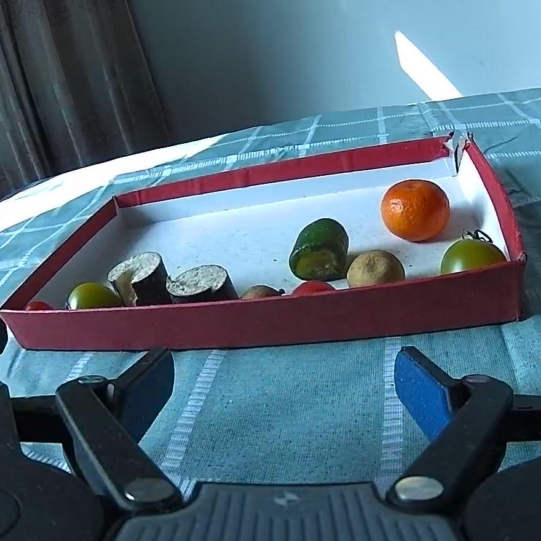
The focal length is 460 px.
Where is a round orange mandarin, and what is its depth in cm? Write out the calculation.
Position in the image: (415, 210)
Endpoints: (415, 179), (415, 242)
Apparent span = 242 - 179 = 63 px
Actual span ~ 3.9 cm
Distance from the camera = focal length * actual span / apparent span = 460 * 3.9 / 63 = 28.5 cm
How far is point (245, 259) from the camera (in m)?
0.311
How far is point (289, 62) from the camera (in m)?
1.132
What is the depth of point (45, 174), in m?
1.024
